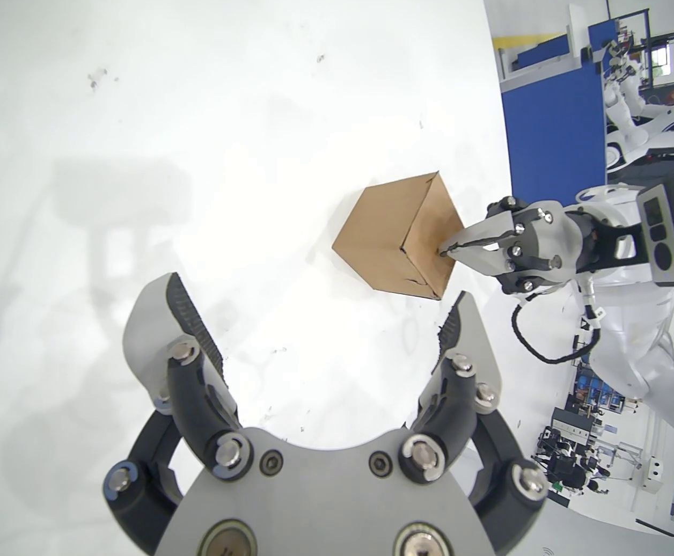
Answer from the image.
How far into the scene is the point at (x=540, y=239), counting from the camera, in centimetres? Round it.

Roughly 21 cm.

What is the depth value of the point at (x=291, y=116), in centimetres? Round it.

It's roughly 21 cm from the lens.

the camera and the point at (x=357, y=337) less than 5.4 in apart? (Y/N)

N

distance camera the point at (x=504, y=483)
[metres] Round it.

Its depth is about 0.06 m.

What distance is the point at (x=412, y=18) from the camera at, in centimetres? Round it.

About 30 cm from the camera.

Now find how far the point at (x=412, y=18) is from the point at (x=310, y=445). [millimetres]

Around 502 mm.

